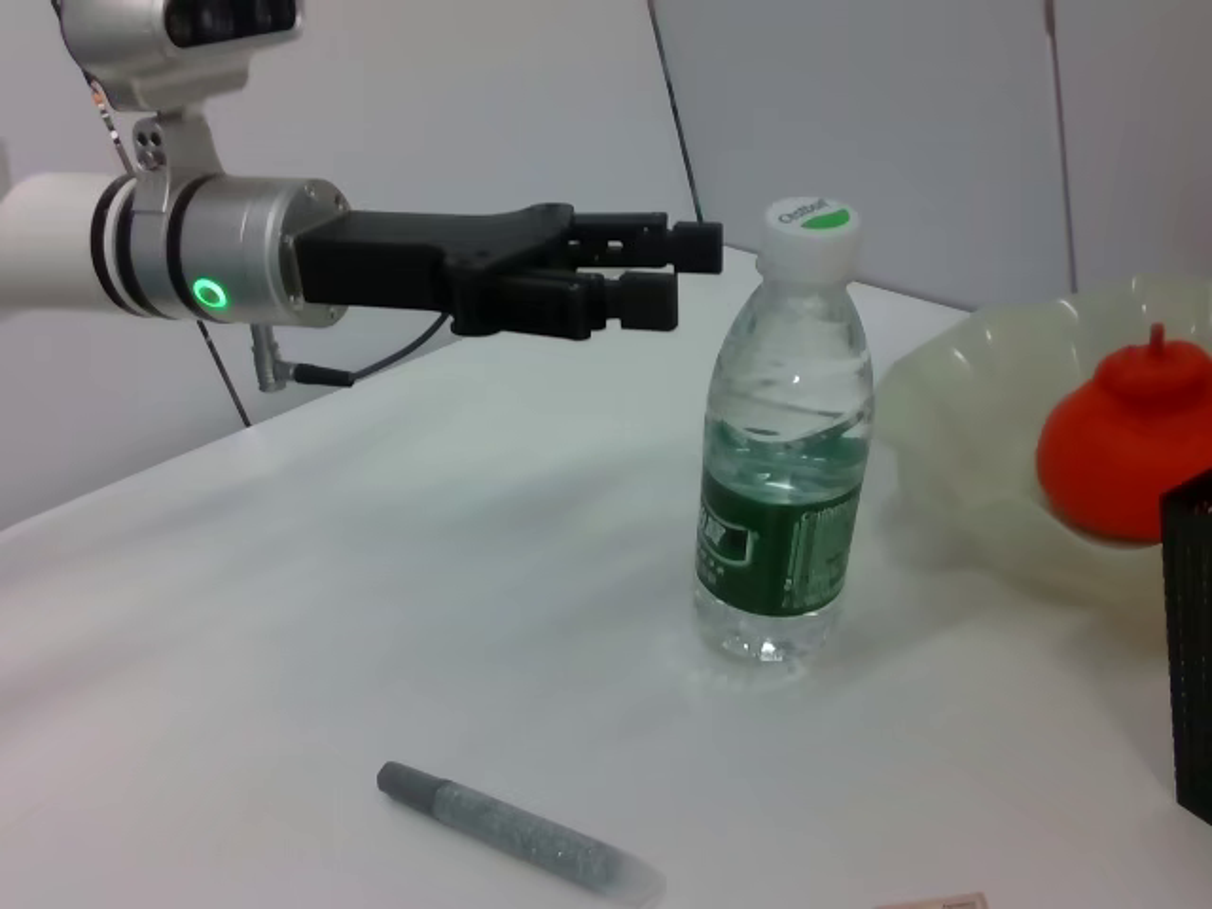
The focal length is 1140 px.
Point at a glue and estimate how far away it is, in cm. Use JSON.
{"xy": [514, 830], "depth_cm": 39.8}
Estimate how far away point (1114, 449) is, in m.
0.45
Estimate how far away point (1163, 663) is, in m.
0.41
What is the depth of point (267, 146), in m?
0.82
